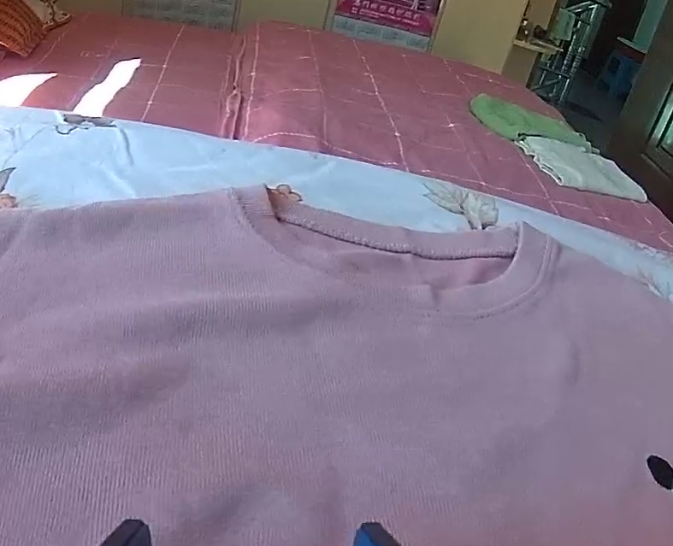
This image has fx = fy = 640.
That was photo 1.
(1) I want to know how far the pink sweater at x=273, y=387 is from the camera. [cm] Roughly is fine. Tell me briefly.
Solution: Approximately 24 cm.
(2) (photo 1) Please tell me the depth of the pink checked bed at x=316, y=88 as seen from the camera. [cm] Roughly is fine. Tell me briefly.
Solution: Approximately 132 cm.
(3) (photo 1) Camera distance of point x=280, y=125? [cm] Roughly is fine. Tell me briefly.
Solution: 109 cm.
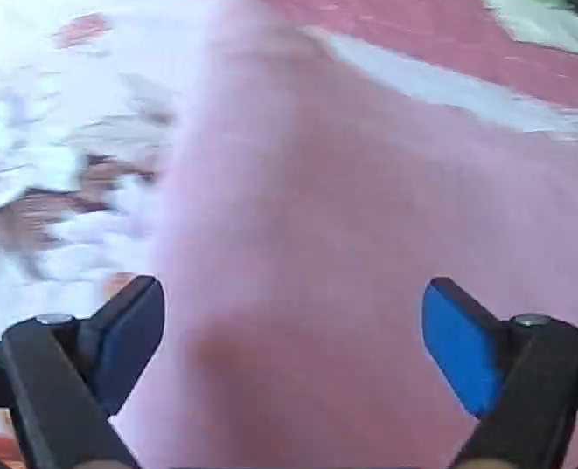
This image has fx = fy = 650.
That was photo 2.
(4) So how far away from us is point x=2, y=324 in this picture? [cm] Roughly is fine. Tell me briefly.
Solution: 20 cm from the camera.
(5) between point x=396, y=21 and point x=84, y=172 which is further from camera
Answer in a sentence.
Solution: Point x=396, y=21, it's more distant.
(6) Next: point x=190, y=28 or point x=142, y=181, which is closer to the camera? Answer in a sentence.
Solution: That would be point x=142, y=181.
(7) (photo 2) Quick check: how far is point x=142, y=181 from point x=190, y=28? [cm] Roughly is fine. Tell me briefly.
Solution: 14 cm
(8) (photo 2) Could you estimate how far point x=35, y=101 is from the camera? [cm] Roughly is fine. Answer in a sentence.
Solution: Point x=35, y=101 sits about 27 cm away.
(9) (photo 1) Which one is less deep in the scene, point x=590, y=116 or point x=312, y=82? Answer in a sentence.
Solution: Point x=312, y=82 is in front.
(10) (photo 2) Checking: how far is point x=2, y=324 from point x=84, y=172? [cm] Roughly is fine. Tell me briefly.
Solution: Somewhere around 8 cm.
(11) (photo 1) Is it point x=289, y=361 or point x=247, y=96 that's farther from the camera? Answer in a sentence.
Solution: It would be point x=247, y=96.
